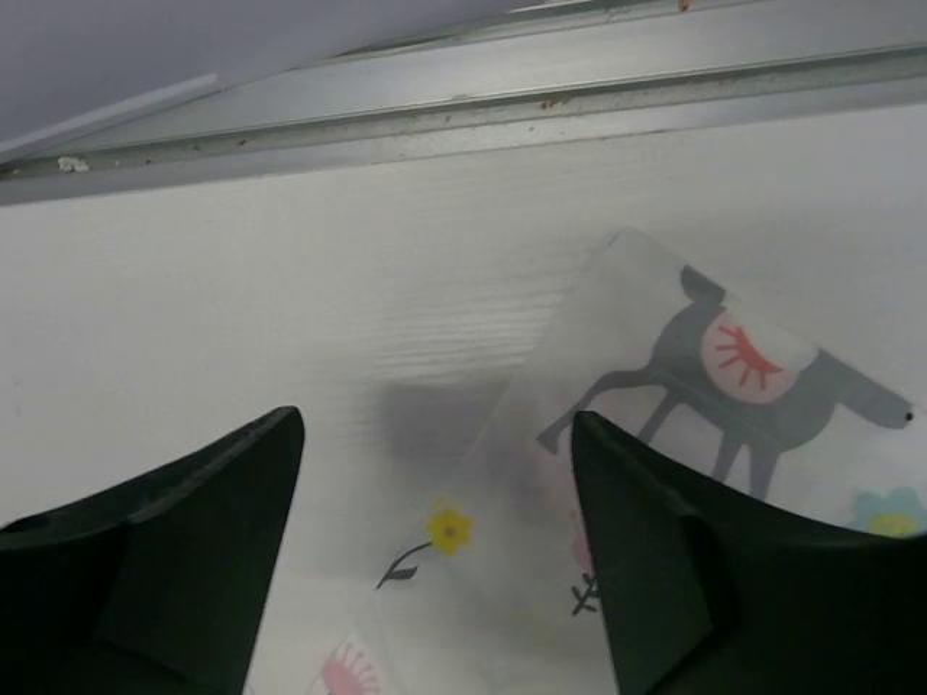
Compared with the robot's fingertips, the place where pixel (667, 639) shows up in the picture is lower.
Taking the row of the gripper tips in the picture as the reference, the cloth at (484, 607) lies below it.
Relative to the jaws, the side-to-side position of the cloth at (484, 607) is 1.4 centimetres to the right.
